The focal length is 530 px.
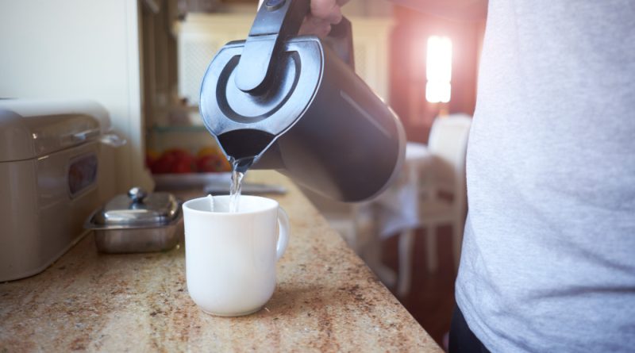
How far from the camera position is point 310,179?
65cm

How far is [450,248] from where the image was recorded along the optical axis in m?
4.10

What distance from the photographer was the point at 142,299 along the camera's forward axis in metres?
0.64

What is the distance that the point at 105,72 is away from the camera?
3.49 ft

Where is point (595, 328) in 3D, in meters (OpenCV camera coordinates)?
(0.25, 0.14, 0.48)

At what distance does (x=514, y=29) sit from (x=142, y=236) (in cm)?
60

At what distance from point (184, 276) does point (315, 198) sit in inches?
84.0

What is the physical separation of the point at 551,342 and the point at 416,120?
192 inches

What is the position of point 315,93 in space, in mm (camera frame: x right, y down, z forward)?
(-2, -84, 532)

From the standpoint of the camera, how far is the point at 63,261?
0.79 m

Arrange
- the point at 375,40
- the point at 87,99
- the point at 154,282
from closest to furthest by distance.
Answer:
the point at 154,282
the point at 87,99
the point at 375,40

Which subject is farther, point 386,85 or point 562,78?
point 386,85

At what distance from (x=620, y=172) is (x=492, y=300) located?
176mm

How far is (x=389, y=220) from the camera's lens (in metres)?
2.99

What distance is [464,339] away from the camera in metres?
0.62

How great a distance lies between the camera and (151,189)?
1231 millimetres

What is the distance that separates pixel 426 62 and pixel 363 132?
475 centimetres

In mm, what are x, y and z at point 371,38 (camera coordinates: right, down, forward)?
(422, -1087, 4160)

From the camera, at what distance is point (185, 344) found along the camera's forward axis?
52 cm

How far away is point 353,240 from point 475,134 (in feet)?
6.89

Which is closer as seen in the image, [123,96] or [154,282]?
[154,282]

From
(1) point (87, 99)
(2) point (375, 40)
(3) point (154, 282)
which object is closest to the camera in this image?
(3) point (154, 282)
